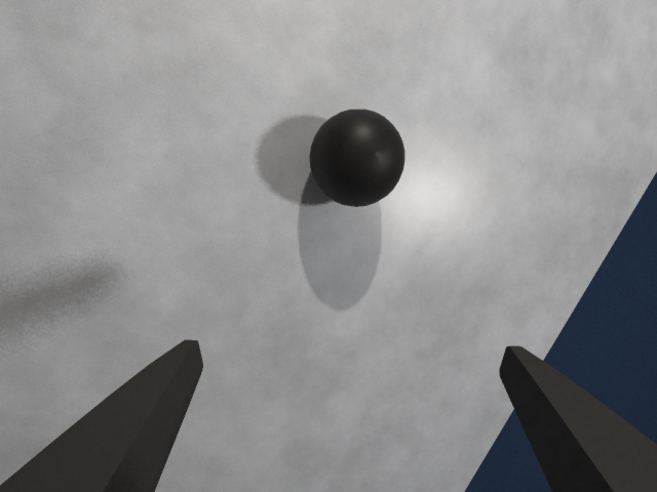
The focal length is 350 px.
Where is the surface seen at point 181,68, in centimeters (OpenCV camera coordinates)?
(-9.8, -11.9, 23.2)

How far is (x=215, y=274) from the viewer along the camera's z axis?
0.258 meters

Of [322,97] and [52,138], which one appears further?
[322,97]

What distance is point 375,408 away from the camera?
32.1 cm

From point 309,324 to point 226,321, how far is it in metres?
0.067

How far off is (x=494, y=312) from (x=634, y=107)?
0.268 m

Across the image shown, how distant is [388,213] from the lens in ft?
0.971

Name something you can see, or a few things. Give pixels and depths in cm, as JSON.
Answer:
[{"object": "ball", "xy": [357, 157], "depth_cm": 21.2}]

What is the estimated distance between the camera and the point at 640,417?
5.928 feet

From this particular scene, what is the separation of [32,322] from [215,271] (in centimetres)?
11.8

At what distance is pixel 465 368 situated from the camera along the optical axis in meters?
0.348

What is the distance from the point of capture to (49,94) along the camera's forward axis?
212 mm

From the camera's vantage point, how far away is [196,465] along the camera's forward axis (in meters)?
0.275

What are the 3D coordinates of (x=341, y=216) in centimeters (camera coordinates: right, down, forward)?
(1.0, -2.4, 28.3)

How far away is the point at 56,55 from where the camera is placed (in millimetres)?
210

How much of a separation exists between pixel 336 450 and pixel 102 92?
0.334 m

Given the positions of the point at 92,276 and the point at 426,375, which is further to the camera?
the point at 426,375
